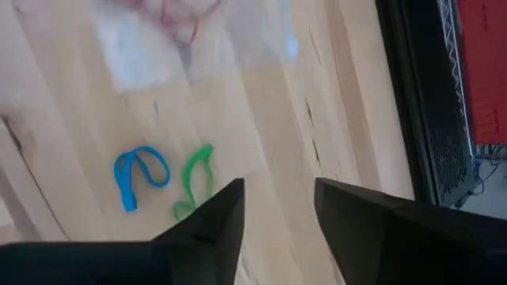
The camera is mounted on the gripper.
Up/down to aim the gripper at the plastic bag at (171, 39) (camera frame): up
